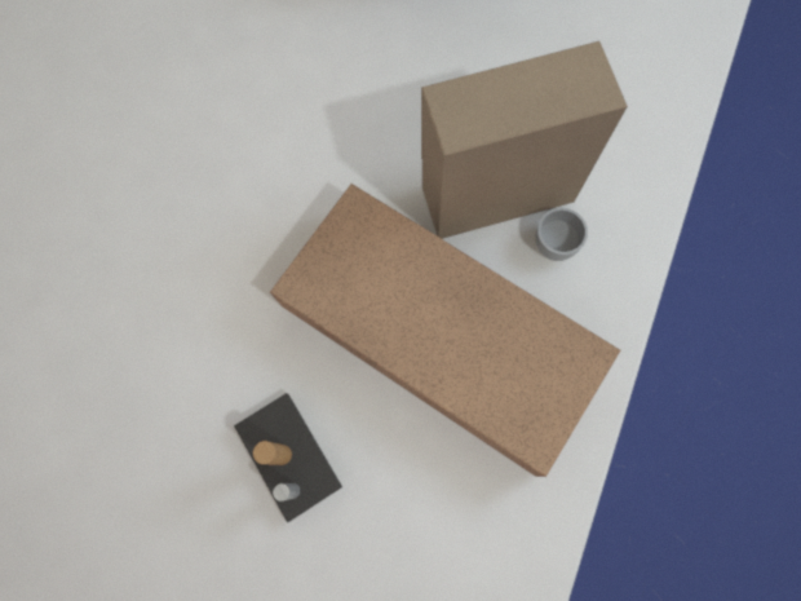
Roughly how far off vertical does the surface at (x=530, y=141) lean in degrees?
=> 0°
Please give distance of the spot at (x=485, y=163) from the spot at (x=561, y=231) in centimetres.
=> 11 cm
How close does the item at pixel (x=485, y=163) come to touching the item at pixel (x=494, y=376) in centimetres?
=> 1 cm
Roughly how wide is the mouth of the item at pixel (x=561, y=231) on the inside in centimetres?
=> 3 cm
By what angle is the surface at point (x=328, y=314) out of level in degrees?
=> 0°
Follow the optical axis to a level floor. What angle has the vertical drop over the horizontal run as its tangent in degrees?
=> 75°
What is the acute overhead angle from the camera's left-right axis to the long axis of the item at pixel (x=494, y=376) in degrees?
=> 34°
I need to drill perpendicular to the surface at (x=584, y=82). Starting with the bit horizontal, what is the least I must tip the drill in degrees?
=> 90°
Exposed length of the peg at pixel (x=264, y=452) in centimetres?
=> 5 cm
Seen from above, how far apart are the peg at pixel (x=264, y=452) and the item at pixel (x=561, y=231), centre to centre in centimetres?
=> 23 cm
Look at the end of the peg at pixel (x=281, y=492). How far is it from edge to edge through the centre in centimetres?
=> 1 cm
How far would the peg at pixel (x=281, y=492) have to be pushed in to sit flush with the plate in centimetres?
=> 3 cm
